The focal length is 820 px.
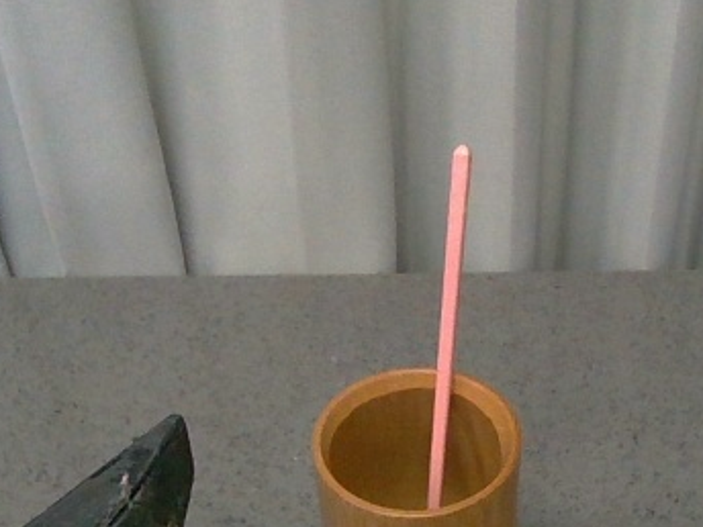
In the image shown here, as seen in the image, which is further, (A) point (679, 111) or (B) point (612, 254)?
(B) point (612, 254)

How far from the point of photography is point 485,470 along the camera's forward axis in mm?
345

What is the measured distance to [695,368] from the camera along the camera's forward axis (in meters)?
0.529

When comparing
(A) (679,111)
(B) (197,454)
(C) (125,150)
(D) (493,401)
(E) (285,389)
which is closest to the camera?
(D) (493,401)

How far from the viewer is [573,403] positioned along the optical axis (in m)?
0.510

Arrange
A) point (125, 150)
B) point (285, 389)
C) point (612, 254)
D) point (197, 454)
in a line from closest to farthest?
point (197, 454) < point (285, 389) < point (125, 150) < point (612, 254)

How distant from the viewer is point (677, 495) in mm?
438

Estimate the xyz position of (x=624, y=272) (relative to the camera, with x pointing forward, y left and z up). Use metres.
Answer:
(0.637, -0.220, -0.008)

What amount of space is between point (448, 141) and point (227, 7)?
187mm

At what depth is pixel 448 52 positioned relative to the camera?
584 mm

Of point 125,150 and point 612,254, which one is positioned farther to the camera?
point 612,254

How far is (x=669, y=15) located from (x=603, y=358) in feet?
0.802

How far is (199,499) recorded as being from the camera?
46.8 centimetres

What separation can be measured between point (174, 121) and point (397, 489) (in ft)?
1.230

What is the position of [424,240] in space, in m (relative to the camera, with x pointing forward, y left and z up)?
(0.680, -0.062, 0.020)

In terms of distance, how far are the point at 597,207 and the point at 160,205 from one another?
0.349 metres

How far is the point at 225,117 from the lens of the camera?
24.27 inches

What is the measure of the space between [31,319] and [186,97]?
20.2 centimetres

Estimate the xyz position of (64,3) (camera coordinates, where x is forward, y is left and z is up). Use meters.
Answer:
(0.556, 0.187, 0.172)

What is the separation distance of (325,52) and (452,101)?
0.337 ft

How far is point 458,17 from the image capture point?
56.7 cm

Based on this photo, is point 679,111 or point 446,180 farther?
point 446,180

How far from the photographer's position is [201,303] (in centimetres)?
63.7
